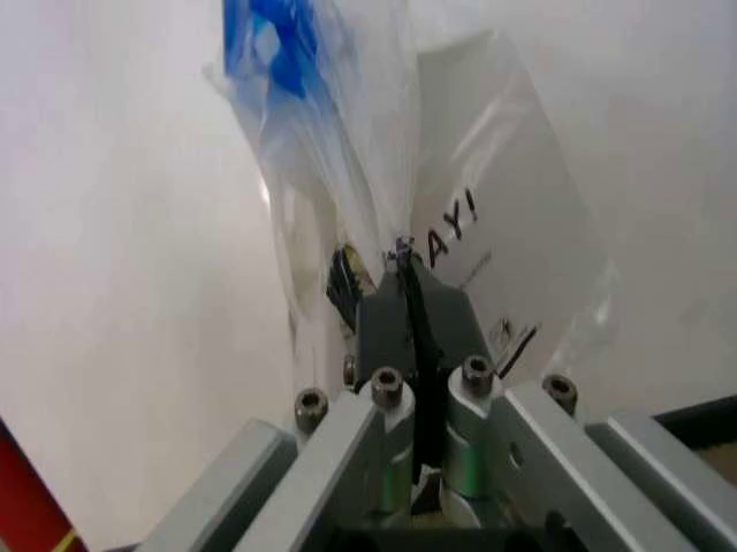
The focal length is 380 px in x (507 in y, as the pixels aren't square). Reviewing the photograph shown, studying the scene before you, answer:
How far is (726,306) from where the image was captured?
1.424ft

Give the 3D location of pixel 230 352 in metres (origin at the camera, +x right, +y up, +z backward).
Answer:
(-0.203, -0.084, -0.570)

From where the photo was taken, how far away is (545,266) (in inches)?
17.82

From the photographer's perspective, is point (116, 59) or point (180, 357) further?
point (180, 357)

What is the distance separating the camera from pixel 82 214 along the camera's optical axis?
54.1 cm

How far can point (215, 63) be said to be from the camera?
44.5 cm

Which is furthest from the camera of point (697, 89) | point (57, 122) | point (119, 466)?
point (119, 466)

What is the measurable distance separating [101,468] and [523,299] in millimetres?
778

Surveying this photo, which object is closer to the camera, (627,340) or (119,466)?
(627,340)

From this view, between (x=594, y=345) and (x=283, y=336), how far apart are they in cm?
41.6

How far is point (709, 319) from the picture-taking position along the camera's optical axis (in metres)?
0.441

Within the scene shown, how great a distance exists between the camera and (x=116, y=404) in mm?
645

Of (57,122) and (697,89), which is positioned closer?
(697,89)

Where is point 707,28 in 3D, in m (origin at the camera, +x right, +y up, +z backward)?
(0.334, 0.183, -0.360)

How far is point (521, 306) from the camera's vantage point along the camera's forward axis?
1.547ft

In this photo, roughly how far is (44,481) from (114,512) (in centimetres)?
15.3

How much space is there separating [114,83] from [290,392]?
0.392 m

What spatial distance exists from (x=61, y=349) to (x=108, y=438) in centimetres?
14.6

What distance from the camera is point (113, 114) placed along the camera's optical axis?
0.488m

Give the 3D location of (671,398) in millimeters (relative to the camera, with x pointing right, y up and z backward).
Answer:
(400, -116, -479)

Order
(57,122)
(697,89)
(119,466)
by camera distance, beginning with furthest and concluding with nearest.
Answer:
1. (119,466)
2. (57,122)
3. (697,89)

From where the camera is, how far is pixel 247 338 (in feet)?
1.828

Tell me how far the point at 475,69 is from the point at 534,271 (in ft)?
0.637
